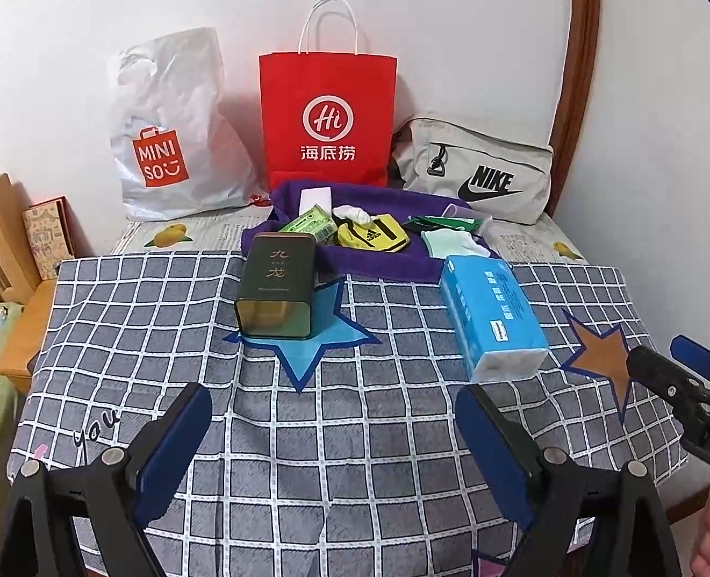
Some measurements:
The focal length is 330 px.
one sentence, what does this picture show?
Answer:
Robot grippers in front of a table with a checked cloth, a tin, a blue package, a purple bin of small items and three bags at the back.
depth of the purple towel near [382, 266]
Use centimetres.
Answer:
43.6 centimetres
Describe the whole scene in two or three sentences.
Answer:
A table covered with a grey checked cloth with star shapes holds a dark rectangular tin and a blue and white package. Behind them is a purple cloth-lined container of small items, with a white bag, a red paper bag and a pale Nike bag against the wall. Black gripper parts with blue pads show at the bottom and right.
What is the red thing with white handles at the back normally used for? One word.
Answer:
Carrying
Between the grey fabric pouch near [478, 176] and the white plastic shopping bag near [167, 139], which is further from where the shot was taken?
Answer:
the grey fabric pouch
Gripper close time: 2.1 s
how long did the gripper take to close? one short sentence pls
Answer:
The gripper took 2.1 s to close.
